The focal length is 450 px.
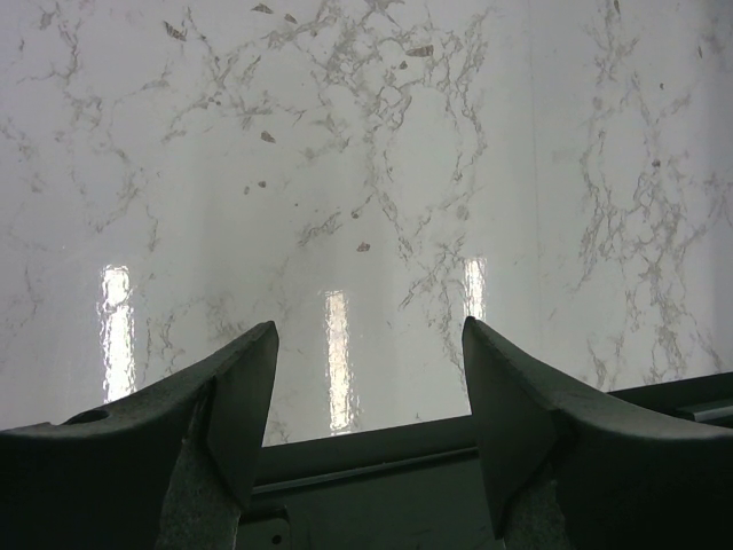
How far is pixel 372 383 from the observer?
13.45 inches

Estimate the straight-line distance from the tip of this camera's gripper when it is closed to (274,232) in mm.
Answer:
186

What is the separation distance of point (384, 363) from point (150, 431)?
0.286m

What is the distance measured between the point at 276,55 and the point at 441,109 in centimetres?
13.6

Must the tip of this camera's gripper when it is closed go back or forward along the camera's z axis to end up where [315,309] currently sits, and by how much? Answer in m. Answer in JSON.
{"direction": "forward", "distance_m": 0.177}

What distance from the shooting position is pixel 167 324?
289 mm

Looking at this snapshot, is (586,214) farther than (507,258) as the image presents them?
Yes

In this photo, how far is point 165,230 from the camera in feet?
0.951

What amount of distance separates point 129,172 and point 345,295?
0.538 feet

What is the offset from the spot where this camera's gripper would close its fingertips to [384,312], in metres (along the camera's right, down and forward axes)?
(0.010, 0.009, 0.197)

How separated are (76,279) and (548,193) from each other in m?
0.375

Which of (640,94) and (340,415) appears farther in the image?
(640,94)

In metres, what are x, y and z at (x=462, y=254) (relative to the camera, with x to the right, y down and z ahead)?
(0.074, -0.018, 0.373)

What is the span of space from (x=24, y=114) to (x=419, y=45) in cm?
27.8

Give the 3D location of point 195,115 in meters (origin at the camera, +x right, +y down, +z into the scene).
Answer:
(-0.118, -0.108, 0.297)

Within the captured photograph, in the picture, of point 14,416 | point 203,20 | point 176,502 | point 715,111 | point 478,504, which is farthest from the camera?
point 715,111

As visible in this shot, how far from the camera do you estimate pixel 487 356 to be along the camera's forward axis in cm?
11.6

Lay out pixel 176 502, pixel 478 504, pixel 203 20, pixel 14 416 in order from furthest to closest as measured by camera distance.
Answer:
pixel 478 504 > pixel 203 20 > pixel 14 416 > pixel 176 502

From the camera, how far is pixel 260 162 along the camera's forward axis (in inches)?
12.31

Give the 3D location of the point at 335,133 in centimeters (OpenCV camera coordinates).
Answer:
(-2.8, -10.6, 33.3)

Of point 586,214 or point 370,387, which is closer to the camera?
point 370,387

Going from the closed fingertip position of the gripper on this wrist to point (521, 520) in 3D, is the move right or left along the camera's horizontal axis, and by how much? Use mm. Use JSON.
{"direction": "right", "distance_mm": 32}

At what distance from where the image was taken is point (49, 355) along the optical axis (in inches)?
10.45

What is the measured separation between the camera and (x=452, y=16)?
373mm

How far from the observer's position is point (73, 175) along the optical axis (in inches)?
10.67

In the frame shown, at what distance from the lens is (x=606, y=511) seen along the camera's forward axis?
0.200 ft

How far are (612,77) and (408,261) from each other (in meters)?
0.292
